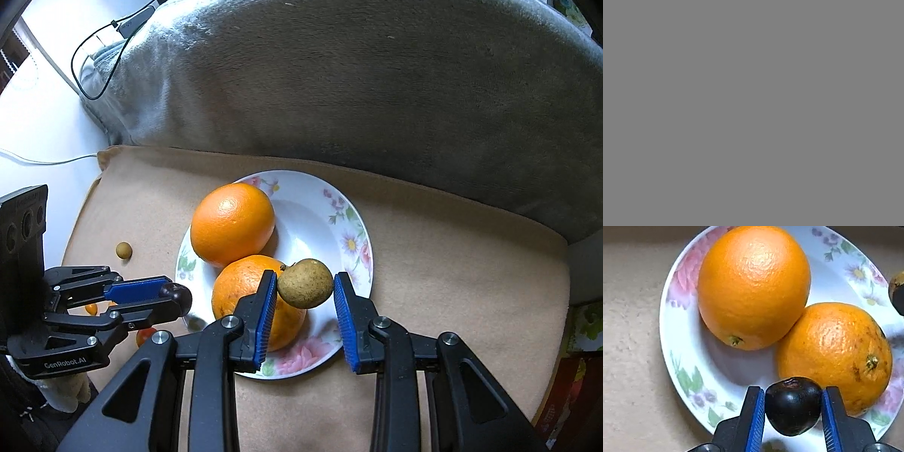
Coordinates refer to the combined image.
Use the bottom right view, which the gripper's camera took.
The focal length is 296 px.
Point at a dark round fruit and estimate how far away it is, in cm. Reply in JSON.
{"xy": [793, 409], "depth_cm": 10.9}
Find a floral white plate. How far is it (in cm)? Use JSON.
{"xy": [677, 332], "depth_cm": 15.4}
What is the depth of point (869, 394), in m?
0.160
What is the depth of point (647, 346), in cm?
16.5
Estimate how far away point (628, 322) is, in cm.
16.5
